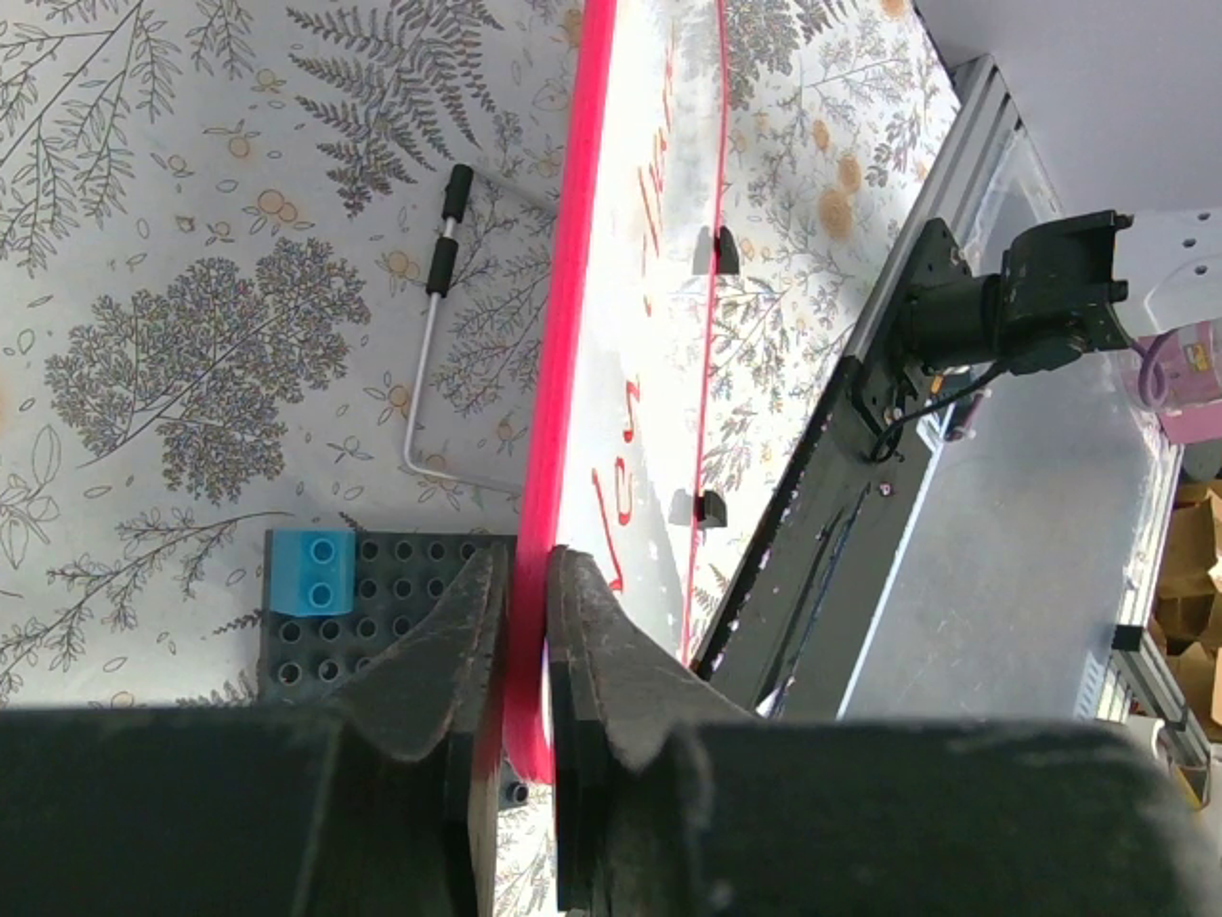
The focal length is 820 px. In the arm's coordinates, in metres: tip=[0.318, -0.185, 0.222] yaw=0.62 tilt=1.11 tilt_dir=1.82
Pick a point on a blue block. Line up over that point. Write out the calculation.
Blue block: at (310, 554)
Going straight down, the gripper lands at: (222, 565)
Offset right in the image ≈ 0.022 m
Offset up in the image ≈ 0.004 m
Image right, in the arm's axes = (cos(yaw), sin(yaw)) = (cos(0.62), sin(0.62)) = (0.814, 0.581)
Image up, in the arm's axes = (-sin(yaw), cos(yaw)) = (-0.581, 0.814)
Move = offset right * image right + offset up * image up = 0.022 * (0.814, 0.581) + 0.004 * (-0.581, 0.814) = (0.016, 0.016) m
Target = tip + move = (0.318, -0.185) + (0.016, 0.016) = (0.334, -0.169) m
Length of the move = sqrt(0.016^2 + 0.016^2) = 0.023 m
Lined up before moving (within 0.02 m)? 0.023 >= 0.02, so no
